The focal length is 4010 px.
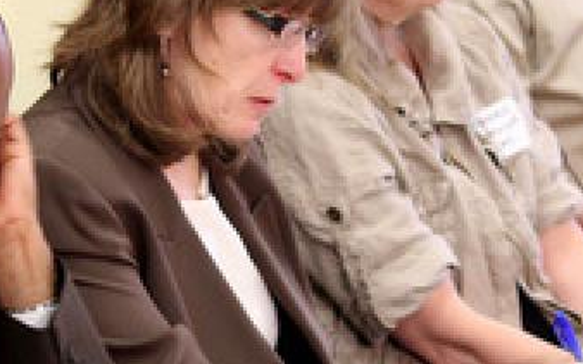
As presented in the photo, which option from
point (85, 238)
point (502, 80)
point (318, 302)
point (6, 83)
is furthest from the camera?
point (502, 80)

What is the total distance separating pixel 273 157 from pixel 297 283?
1.38 ft

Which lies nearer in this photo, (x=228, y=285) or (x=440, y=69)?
(x=228, y=285)

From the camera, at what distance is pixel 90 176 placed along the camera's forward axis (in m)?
5.55

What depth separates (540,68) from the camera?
8891 mm

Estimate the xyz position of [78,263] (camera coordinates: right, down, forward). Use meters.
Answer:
(-0.28, 0.11, 5.30)

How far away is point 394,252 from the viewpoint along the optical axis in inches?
252

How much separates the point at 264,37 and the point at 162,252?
0.49m

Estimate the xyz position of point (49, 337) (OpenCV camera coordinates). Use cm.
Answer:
(-28, 18, 469)

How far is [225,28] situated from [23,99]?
5.69 ft

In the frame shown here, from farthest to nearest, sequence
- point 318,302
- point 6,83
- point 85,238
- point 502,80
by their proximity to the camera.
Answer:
point 502,80, point 318,302, point 85,238, point 6,83

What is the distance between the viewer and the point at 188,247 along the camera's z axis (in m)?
5.69

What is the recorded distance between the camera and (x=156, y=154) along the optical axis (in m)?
5.74

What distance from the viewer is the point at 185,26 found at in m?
5.90

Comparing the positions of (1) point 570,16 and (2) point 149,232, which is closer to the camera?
(2) point 149,232

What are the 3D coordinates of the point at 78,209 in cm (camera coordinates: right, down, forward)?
(-28, 4, 536)

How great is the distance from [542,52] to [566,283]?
1.30m

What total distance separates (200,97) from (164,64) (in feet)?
0.24

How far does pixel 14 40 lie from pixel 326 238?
4.09 ft

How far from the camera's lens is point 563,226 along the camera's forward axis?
7744 millimetres

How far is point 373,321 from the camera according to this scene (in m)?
6.44

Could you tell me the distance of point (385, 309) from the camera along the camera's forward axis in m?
6.37

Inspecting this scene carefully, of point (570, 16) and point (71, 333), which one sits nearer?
point (71, 333)
